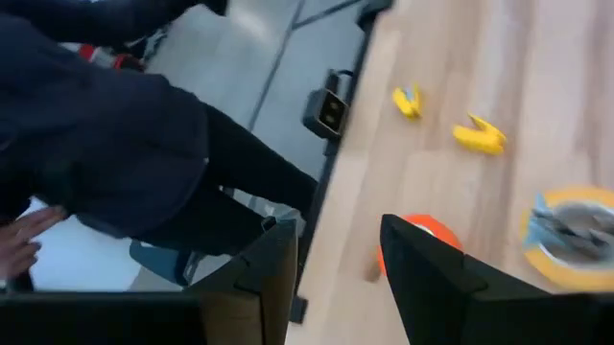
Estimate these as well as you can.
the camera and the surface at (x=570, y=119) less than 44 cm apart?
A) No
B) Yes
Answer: B
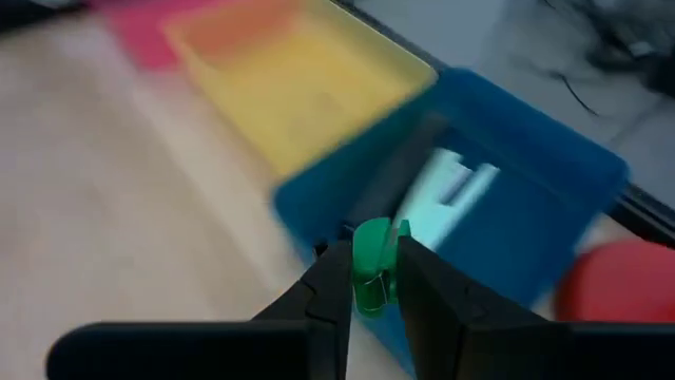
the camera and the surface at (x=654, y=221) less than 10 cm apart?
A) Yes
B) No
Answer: B
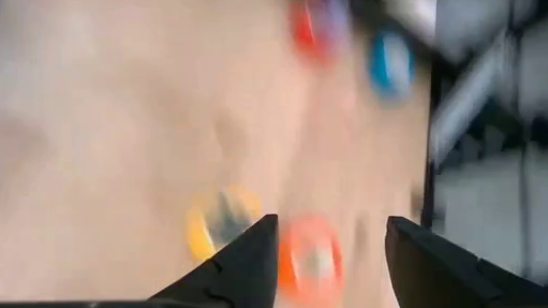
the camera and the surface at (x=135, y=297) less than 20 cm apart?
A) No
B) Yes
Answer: A
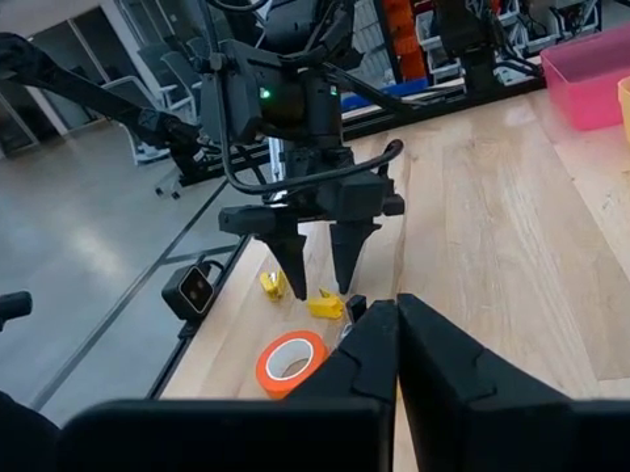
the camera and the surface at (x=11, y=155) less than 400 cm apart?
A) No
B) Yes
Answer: A
